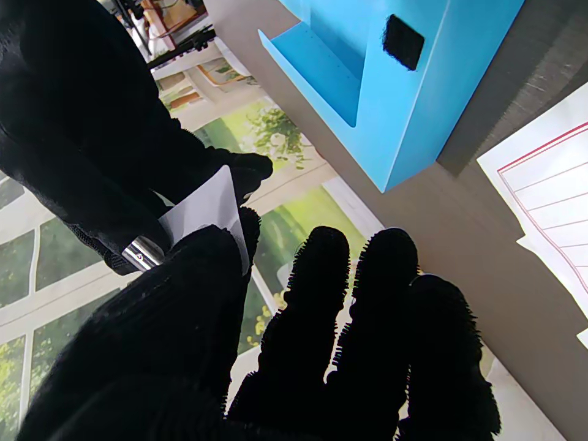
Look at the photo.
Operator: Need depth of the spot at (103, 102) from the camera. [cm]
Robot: 14 cm
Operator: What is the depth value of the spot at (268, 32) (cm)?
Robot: 52 cm
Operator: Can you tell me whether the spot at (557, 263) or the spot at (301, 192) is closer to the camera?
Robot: the spot at (557, 263)
